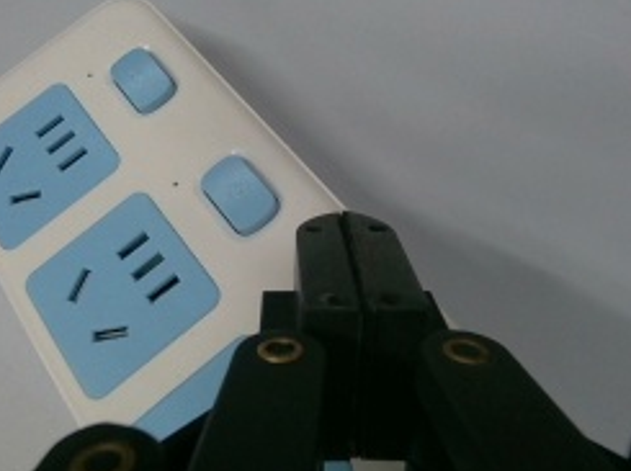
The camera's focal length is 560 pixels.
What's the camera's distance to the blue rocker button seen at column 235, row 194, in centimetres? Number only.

12.1

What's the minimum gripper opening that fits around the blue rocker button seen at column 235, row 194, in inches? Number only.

0.5

